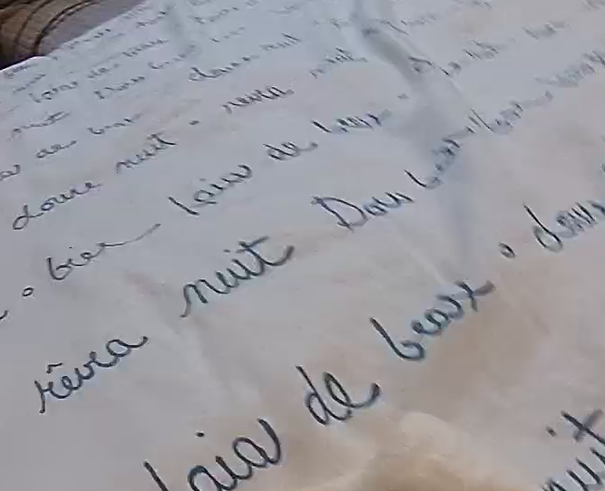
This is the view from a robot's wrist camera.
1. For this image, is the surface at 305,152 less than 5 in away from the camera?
no
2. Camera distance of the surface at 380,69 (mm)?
340 mm
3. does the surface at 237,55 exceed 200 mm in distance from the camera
yes
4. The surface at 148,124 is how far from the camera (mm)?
344 mm
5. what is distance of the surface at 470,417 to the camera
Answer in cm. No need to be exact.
16 cm
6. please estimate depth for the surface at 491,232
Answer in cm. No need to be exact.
21 cm
